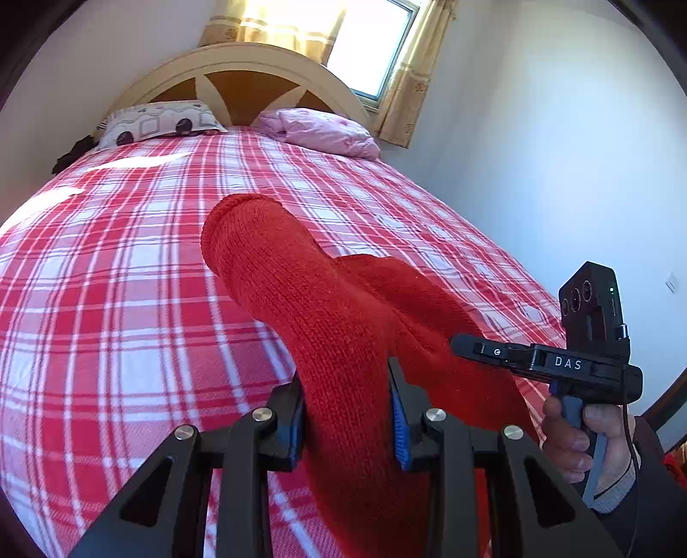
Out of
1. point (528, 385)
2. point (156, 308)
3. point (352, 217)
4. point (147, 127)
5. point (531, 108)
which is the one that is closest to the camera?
point (156, 308)

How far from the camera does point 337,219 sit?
1.686ft

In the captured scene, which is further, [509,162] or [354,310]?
[509,162]

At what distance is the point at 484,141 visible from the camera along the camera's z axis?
5.044ft

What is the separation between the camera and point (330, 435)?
0.274 feet

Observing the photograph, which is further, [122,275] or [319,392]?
[122,275]

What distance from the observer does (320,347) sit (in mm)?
95

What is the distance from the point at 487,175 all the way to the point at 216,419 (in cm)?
204.5

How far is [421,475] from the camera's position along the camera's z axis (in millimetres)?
80

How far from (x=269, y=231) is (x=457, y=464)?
140mm

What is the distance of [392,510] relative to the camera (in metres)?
0.07

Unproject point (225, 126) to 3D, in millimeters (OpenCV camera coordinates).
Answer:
(-695, -977, 1184)

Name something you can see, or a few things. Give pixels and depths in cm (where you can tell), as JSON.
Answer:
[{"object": "pink pillow", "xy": [322, 133], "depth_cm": 104.3}, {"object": "red-and-white checked bed", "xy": [107, 301]}, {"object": "white wall", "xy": [558, 172]}, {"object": "patterned pillow", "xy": [159, 125], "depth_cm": 70.2}, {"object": "red knitted sweater", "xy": [309, 292], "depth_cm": 10.9}, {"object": "curved headboard", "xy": [241, 77]}]

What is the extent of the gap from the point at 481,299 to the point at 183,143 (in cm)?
106.4

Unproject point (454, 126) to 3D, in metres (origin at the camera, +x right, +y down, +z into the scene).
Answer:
(0.905, -1.410, 1.735)

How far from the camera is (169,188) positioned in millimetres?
428

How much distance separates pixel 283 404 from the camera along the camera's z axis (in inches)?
3.33

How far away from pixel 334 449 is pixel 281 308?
6.0cm
